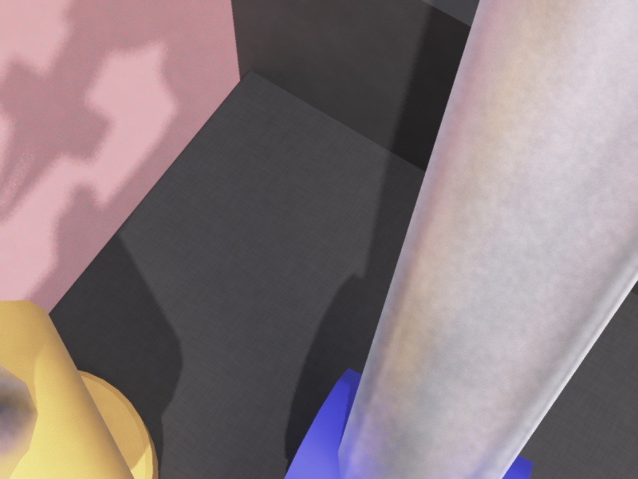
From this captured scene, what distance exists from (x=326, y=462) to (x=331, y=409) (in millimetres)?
29

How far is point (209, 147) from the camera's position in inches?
30.76

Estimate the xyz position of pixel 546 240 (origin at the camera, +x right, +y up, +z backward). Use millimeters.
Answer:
(67, 0, -301)

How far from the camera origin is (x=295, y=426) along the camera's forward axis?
2.280ft

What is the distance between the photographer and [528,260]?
0.311 m

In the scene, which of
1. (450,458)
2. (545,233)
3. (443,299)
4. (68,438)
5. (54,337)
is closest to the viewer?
(545,233)

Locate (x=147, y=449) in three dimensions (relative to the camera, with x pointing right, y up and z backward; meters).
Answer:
(-0.110, -0.135, -0.654)

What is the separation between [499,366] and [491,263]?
0.058 meters

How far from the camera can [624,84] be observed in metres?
0.246

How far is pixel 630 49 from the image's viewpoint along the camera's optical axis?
23.8 cm

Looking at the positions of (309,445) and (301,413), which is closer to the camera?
(309,445)

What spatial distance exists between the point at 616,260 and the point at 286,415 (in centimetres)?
41.9

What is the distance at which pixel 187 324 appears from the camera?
72.4 cm

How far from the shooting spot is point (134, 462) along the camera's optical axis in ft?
2.131

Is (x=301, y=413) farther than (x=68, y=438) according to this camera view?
Yes

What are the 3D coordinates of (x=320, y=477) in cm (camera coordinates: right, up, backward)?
(0.1, -12.5, -53.8)

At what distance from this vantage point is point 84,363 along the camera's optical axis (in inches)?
28.01

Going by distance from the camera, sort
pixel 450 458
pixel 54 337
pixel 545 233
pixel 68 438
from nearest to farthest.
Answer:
pixel 545 233 → pixel 450 458 → pixel 68 438 → pixel 54 337

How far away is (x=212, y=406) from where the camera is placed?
70.0 cm

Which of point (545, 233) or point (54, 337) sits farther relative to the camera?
point (54, 337)

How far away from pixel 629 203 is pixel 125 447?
449 mm

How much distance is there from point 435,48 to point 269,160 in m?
0.189

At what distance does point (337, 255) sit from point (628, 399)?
22.7 centimetres
